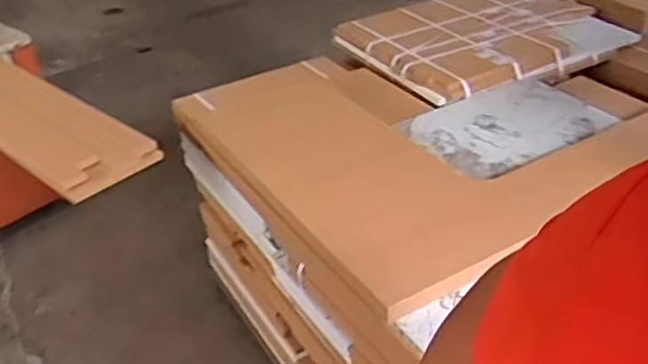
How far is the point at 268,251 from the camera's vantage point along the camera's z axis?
5.046ft

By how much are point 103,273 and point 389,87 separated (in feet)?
3.98

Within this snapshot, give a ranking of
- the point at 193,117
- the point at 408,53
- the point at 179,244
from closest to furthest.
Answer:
the point at 193,117, the point at 408,53, the point at 179,244

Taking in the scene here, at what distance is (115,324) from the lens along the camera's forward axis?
1916 millimetres

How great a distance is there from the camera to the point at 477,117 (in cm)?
160.0

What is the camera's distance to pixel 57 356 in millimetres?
1893

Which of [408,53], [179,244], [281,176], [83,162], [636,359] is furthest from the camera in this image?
[179,244]

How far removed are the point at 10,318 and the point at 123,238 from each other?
435 mm

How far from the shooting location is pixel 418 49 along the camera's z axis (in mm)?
1852

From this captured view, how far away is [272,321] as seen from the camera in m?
1.75

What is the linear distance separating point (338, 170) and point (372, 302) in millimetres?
340

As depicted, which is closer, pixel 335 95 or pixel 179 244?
pixel 335 95

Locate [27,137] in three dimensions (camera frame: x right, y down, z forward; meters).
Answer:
(-0.695, -0.105, 1.583)

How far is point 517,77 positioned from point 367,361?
0.90 metres

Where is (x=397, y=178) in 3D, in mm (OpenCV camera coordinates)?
(146, -8, 1344)

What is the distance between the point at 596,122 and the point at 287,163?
0.73m

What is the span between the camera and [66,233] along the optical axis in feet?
7.65

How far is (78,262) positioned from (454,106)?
1419 mm

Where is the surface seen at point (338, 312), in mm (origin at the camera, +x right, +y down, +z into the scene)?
(27, 244, 1268)

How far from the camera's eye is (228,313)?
202.8cm

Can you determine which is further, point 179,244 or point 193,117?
point 179,244

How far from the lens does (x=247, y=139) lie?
1.46 metres

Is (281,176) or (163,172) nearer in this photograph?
(281,176)
